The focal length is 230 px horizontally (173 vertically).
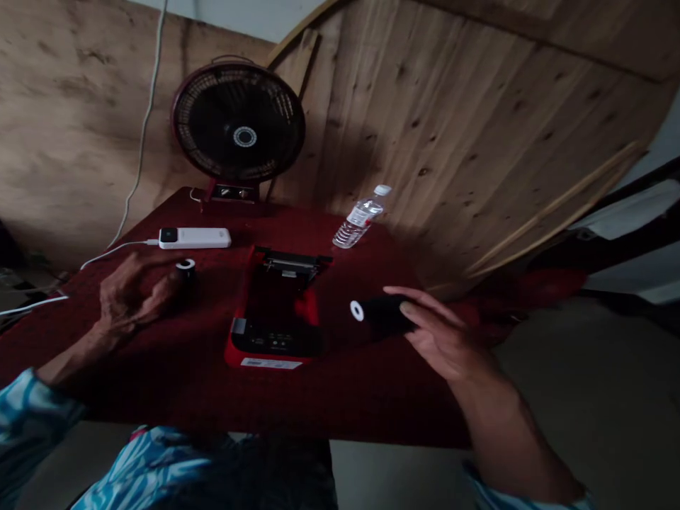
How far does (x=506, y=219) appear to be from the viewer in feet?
4.24

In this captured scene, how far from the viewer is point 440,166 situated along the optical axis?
966 mm

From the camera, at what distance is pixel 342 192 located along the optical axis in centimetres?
91.4

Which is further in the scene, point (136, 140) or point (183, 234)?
point (136, 140)

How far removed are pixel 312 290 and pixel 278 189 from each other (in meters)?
0.64

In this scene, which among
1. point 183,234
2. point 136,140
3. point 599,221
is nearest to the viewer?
point 183,234

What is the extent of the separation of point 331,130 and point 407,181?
0.39m

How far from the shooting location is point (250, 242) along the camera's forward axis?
1.740 feet

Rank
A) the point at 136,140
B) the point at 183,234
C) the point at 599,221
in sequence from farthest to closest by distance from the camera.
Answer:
1. the point at 599,221
2. the point at 136,140
3. the point at 183,234

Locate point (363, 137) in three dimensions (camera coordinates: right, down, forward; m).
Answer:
(0.065, -0.510, 0.786)

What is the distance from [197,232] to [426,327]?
18.34 inches

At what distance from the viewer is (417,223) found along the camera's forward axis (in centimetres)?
114.1

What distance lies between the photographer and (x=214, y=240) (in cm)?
44.9

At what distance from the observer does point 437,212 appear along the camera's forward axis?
1.13 meters

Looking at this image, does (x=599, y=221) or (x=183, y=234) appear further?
(x=599, y=221)

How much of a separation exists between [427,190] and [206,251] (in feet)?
2.99

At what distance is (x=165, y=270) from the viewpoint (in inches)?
7.77

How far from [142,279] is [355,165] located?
84.5 cm

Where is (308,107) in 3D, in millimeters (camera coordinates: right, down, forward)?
(-99, -589, 679)

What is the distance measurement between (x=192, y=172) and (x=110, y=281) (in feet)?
2.59

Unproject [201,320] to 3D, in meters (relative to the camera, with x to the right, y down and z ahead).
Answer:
(-0.219, 0.138, 0.319)

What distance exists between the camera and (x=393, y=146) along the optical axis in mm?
850
